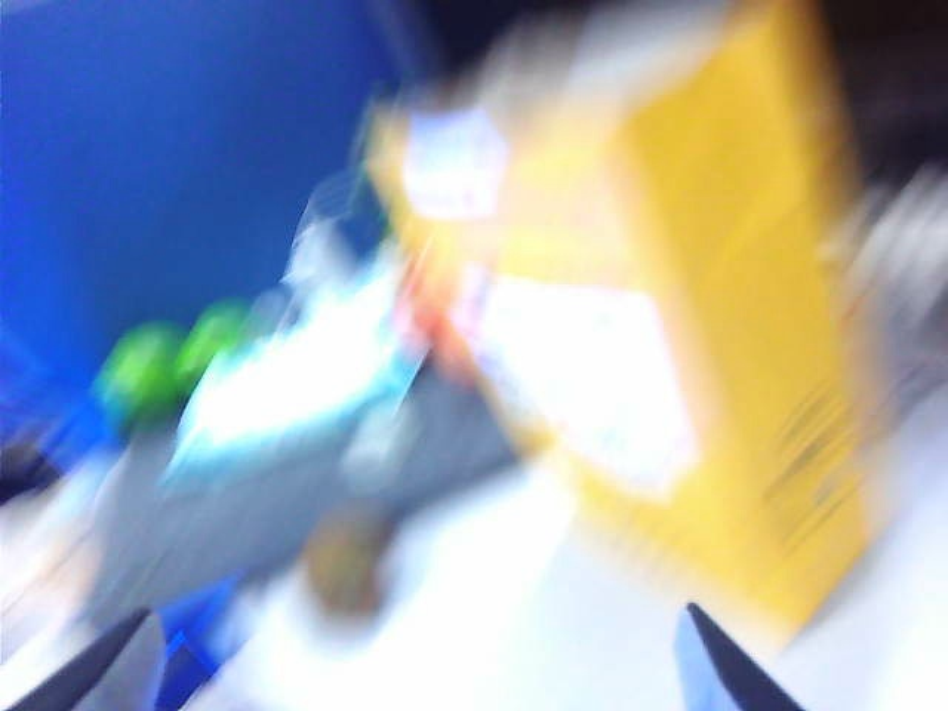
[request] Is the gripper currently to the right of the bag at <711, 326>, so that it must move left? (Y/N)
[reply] N
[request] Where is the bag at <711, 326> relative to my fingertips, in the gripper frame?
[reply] 8.3 centimeters right, then 3.0 centimeters down, then 13.9 centimeters forward
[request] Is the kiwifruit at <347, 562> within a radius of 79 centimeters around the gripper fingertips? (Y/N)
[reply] Y
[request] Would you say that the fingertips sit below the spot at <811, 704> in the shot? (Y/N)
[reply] N
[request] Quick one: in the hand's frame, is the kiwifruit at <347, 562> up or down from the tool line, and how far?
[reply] 23.9 centimeters down
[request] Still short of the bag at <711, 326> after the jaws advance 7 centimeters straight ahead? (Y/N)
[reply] Y
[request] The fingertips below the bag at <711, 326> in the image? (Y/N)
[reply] Y
